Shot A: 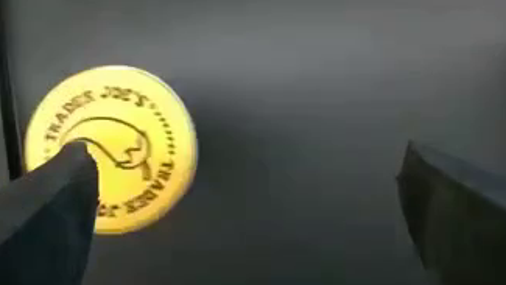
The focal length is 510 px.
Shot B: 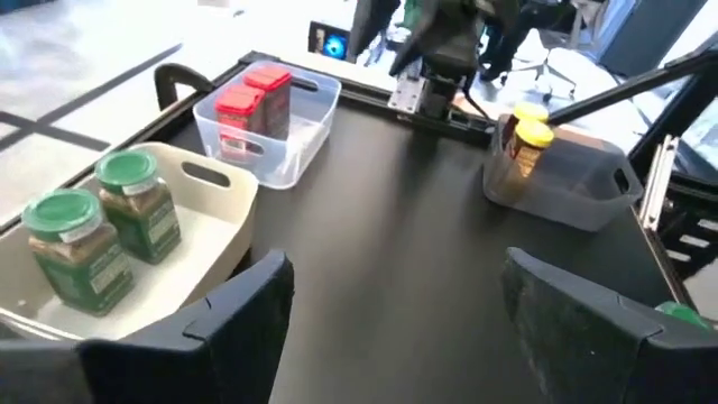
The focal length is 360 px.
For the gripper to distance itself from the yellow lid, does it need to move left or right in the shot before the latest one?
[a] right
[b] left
a

